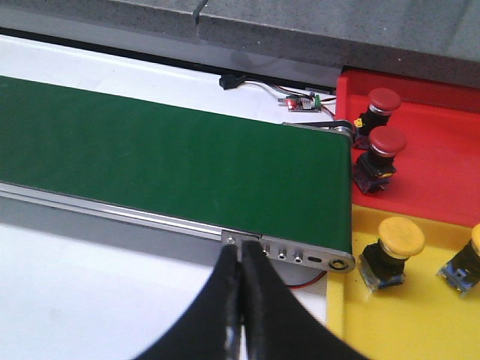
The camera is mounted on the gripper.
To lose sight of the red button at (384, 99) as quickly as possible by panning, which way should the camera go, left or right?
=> left
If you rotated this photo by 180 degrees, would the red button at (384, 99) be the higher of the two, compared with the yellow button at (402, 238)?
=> no
